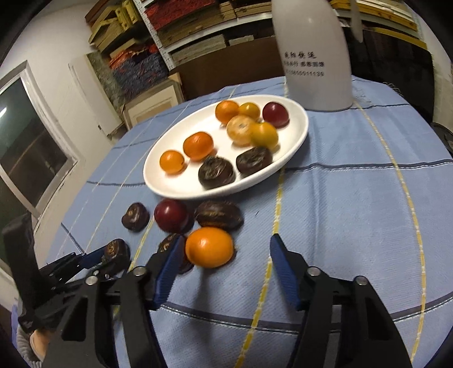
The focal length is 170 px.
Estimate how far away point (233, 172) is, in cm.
19.5
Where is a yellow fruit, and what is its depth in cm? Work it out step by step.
Position in the image: (265, 136)
Edges: (251, 132), (278, 138)
Size in pixels = sqrt((278 - 251)^2 + (138 - 132)^2) = 28 px
Physical size ≈ 3.3 cm
Distance from the camera = focal length * physical size / size in pixels = 170 * 3.3 / 28 = 20.0 cm
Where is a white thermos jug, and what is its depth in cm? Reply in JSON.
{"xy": [310, 55], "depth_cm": 18.8}
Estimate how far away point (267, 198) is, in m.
0.180
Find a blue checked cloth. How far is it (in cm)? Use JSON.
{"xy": [348, 215], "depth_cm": 13.3}
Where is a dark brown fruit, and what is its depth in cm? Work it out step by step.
Position in the image: (224, 215)
Edges: (194, 214), (242, 216)
Size in pixels = sqrt((242 - 194)^2 + (216 - 214)^2) = 48 px
Physical size ≈ 4.3 cm
Distance from the camera = focal length * physical size / size in pixels = 170 * 4.3 / 48 = 15.2 cm
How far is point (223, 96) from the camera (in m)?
0.461
